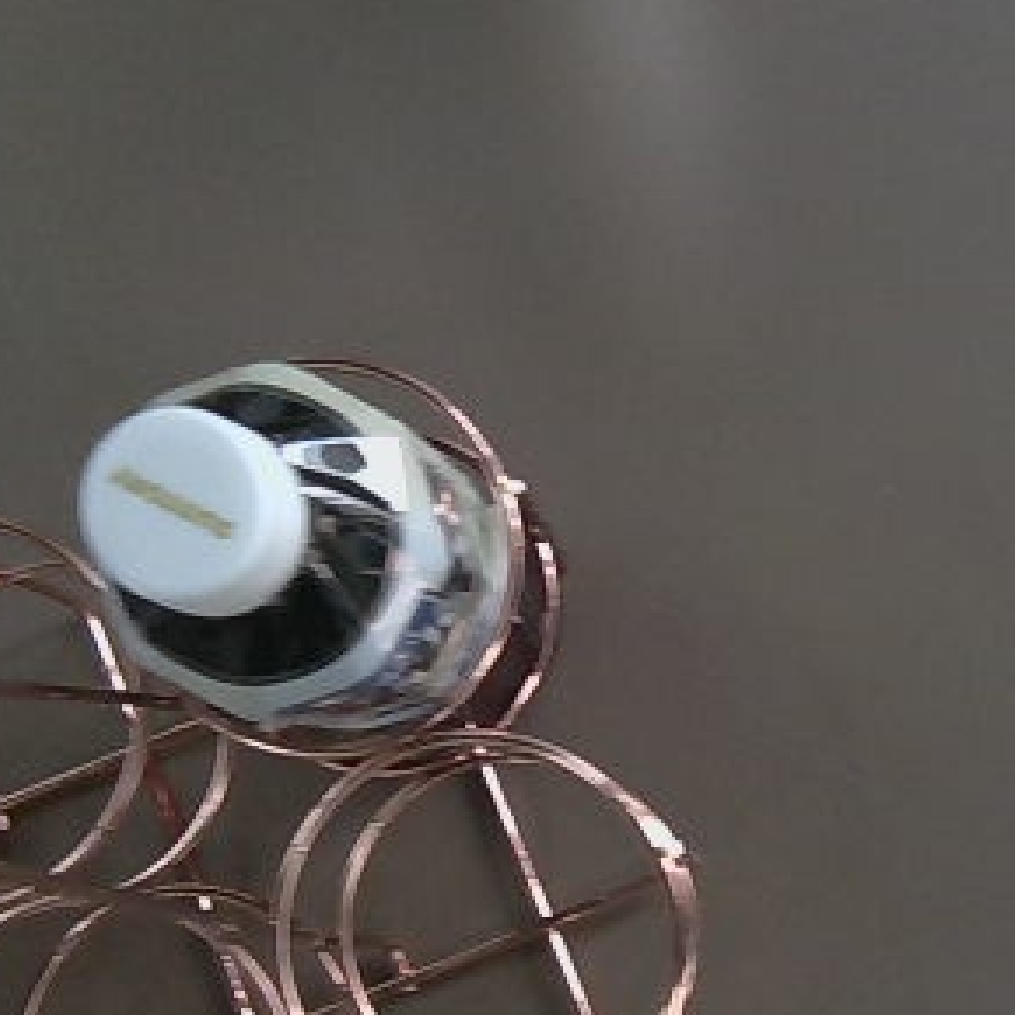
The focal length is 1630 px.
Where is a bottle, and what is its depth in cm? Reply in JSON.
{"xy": [299, 561], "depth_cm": 25.3}
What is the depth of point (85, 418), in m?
0.47
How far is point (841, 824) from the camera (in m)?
0.45
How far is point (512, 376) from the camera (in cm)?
46.5
